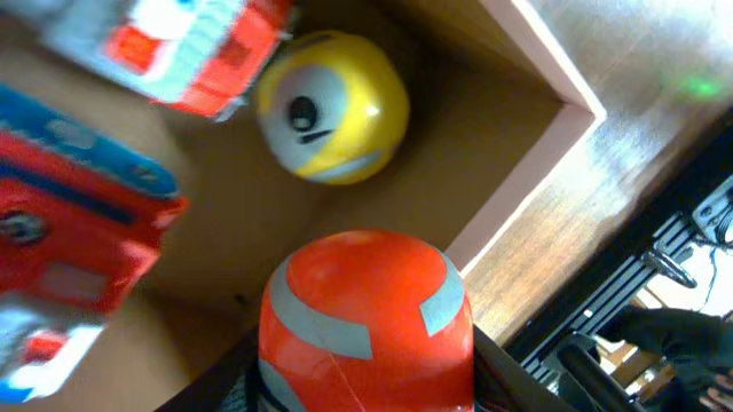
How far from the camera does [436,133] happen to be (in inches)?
6.09

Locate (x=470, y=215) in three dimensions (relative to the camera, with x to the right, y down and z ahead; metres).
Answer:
(0.034, 0.003, 0.125)

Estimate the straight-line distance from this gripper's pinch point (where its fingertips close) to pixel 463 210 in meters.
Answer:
0.057

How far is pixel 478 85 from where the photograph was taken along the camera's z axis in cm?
14.3

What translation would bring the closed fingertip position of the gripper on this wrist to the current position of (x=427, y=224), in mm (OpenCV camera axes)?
(23, -27, 45)

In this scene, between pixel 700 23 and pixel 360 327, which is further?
pixel 700 23

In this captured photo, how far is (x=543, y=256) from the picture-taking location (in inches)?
11.74

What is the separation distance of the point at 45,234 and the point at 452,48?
0.148 meters

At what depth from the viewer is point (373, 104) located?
0.418 feet

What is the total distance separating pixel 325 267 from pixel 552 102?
85mm

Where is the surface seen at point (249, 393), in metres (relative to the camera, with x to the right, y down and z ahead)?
(-0.023, 0.036, 0.071)

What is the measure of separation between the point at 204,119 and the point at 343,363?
131mm

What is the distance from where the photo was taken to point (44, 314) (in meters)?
0.099

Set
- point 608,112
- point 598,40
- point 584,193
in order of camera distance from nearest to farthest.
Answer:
point 598,40
point 608,112
point 584,193

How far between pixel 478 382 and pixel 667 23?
0.260 m

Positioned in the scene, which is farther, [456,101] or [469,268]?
[456,101]

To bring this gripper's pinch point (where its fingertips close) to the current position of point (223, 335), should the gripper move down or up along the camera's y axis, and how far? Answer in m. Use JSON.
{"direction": "down", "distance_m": 0.037}

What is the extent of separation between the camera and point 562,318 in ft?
1.077

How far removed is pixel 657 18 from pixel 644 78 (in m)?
0.036

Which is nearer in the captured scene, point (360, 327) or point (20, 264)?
point (360, 327)

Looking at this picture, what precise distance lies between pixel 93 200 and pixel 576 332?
0.368 m

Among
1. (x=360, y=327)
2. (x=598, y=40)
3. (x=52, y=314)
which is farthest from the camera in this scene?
(x=598, y=40)

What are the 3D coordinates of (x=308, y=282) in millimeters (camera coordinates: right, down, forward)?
(-13, 16, 79)

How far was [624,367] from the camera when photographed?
1.193m

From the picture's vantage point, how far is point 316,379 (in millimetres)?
72

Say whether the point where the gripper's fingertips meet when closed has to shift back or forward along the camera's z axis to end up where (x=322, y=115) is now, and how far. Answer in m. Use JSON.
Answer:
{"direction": "forward", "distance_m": 0.031}

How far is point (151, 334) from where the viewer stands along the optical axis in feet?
0.579
